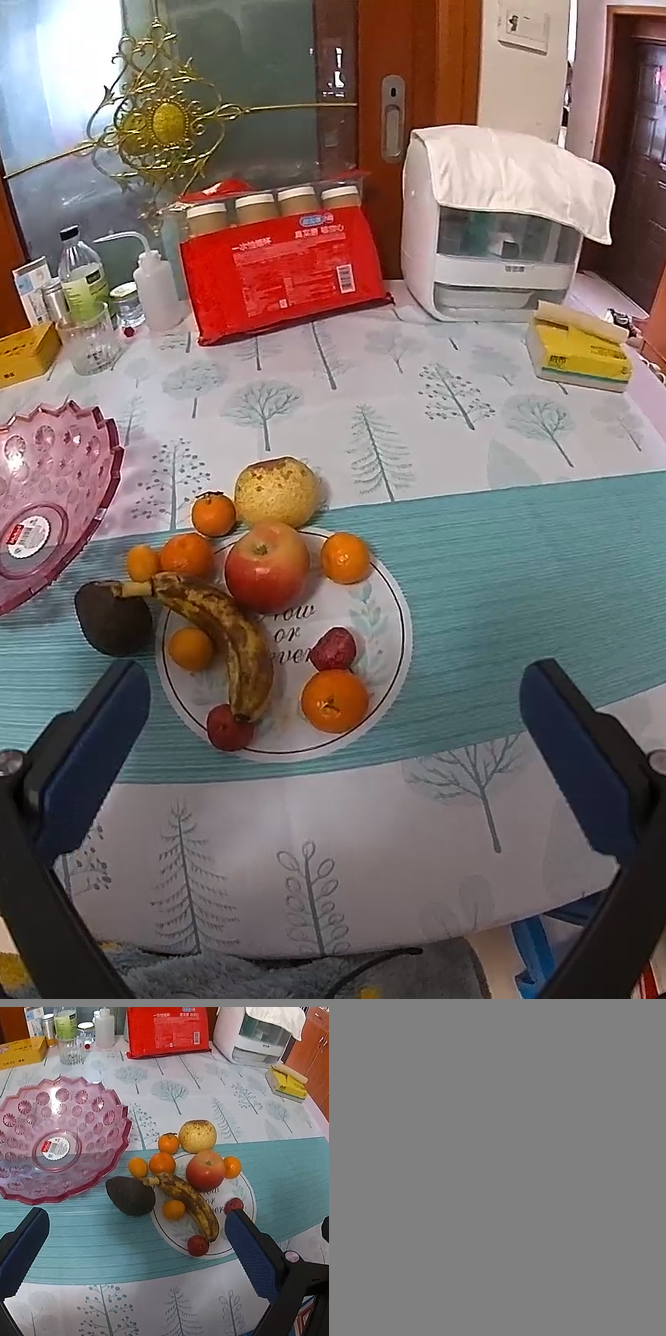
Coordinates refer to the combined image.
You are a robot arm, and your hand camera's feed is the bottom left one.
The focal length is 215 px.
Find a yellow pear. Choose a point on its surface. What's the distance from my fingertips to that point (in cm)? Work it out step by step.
Where the fingertips would meet: at (134, 1206), depth ≈ 13.1 cm
Yellow pear: at (197, 1132), depth ≈ 36.9 cm
Forward = object depth − fingertip depth = 36.9 − 13.1 = 23.8 cm
Right of the fingertips ≈ 11.2 cm
Down from the fingertips ≈ -6.7 cm
Straight-line distance = √(forward² + right² + down²) = √(23.8² + 11.2² + (-6.7)²) = 27.1 cm
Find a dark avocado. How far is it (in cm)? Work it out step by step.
Location: (130, 1196)
Opposite edges: (107, 1194), (155, 1199)
Size in the image = √((155 − 107)² + (1199 − 1194)²) = 48 px
Real size ≈ 7.0 cm
Distance = focal length × real size ÷ size in the image = 215 × 7.0 ÷ 48 = 31.4 cm
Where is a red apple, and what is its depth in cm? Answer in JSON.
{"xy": [205, 1169], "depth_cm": 32.7}
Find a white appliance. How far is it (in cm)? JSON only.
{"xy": [258, 1022], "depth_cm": 49.8}
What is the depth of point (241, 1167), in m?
0.40
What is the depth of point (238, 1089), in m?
0.55
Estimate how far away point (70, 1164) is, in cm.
37.4
